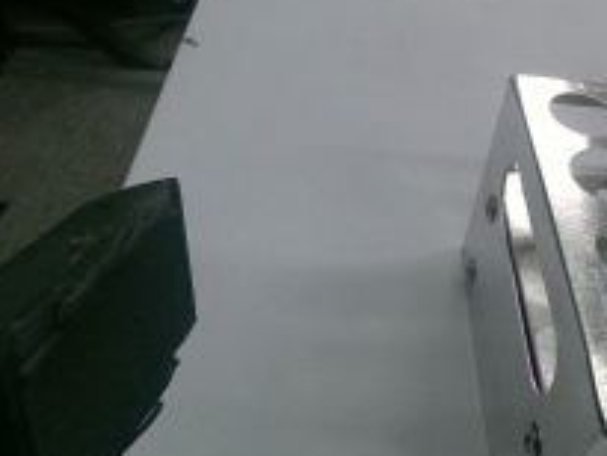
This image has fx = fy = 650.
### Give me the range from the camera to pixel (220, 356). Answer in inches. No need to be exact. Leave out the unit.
8

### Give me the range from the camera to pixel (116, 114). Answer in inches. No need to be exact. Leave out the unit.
53

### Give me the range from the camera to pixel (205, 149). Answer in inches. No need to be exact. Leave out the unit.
10

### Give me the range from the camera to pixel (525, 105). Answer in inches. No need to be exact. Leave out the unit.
6

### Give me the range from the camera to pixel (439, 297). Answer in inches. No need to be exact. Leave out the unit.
8

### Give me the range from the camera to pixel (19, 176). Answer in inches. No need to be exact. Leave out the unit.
48

